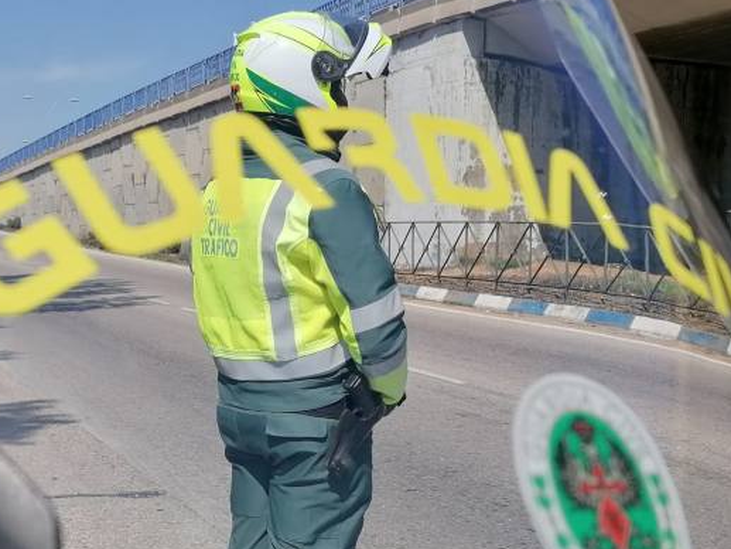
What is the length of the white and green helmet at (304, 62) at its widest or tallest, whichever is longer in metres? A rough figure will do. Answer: ~0.4 m
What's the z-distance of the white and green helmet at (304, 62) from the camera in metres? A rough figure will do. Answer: ~3.9 m
